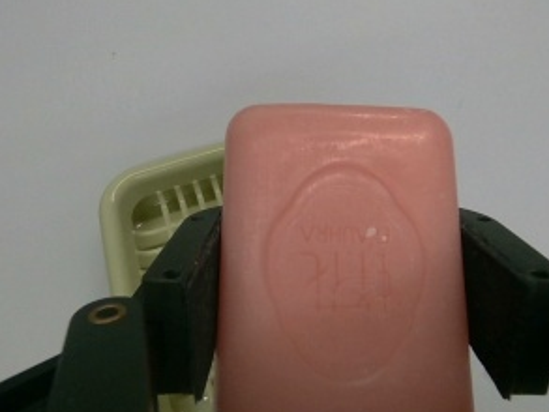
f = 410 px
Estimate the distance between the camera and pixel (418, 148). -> The distance from the camera to pixel (418, 148) comes out to 3.3 inches.
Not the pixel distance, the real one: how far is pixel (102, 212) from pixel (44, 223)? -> The actual distance between pixel (102, 212) and pixel (44, 223) is close to 2.2 inches.
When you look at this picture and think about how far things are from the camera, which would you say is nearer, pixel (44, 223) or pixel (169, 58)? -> Of pixel (44, 223) and pixel (169, 58), the one in front from the camera's view is pixel (44, 223).
